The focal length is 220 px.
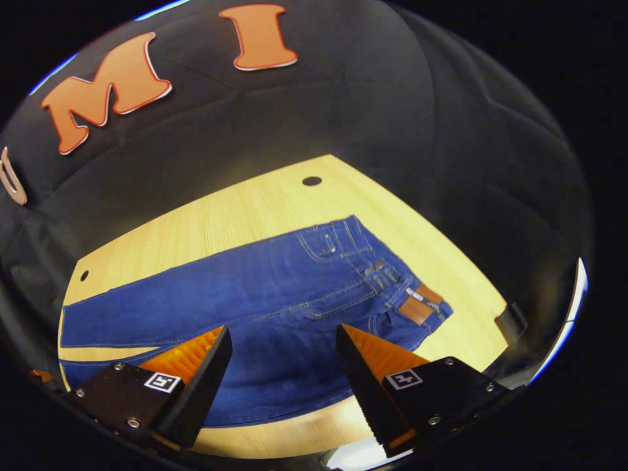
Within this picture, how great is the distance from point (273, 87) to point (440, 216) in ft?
2.618

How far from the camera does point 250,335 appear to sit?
0.806 feet

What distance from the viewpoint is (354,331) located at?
130 millimetres

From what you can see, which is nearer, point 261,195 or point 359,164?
point 261,195

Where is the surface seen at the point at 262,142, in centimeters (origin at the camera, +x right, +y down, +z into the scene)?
(-13.2, -29.6, 51.4)

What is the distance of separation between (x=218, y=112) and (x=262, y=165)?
9.43 inches

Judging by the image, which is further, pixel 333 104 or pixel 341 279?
pixel 333 104

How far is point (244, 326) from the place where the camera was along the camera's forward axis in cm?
25.7

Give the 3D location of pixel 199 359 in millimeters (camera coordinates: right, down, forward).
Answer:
(-60, 80, 84)

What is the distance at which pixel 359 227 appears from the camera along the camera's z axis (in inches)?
15.88

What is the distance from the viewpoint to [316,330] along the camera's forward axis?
24.7 centimetres

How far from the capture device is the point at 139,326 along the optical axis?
0.250 meters

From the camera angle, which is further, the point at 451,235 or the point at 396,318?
the point at 451,235

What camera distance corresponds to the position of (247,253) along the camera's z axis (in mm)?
377

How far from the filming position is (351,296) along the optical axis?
28.5 centimetres

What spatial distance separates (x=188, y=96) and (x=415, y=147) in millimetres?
694

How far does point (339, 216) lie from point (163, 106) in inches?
19.47
